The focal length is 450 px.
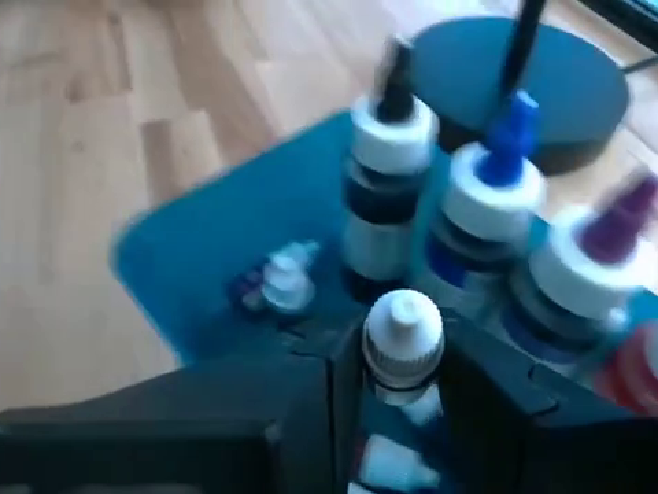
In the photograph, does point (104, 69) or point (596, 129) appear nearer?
point (596, 129)

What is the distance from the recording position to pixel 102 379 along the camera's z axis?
0.627 ft

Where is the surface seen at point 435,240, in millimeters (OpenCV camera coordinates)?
(35, -2, 143)

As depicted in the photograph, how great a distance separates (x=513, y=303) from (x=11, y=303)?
22.0 centimetres

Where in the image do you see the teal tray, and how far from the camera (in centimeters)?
[209,261], 18.9 centimeters

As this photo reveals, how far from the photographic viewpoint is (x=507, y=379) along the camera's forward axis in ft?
0.218

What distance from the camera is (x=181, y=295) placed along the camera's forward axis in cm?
18.6

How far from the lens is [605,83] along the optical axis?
275 millimetres

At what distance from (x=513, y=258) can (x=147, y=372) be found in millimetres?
153

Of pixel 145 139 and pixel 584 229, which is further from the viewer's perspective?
pixel 145 139

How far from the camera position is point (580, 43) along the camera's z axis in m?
0.303

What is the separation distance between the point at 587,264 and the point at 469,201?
1.37 inches

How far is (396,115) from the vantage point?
0.144 metres

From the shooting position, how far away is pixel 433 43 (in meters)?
0.308

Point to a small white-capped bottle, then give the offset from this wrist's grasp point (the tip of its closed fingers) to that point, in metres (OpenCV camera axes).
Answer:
[403, 345], offset (-0.004, -0.001, -0.024)

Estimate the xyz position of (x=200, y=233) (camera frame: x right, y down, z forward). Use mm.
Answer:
(-50, -5, 180)

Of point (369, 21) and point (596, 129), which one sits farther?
point (369, 21)

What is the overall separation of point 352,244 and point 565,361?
9.1 centimetres

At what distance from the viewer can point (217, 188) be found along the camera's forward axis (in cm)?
17.4
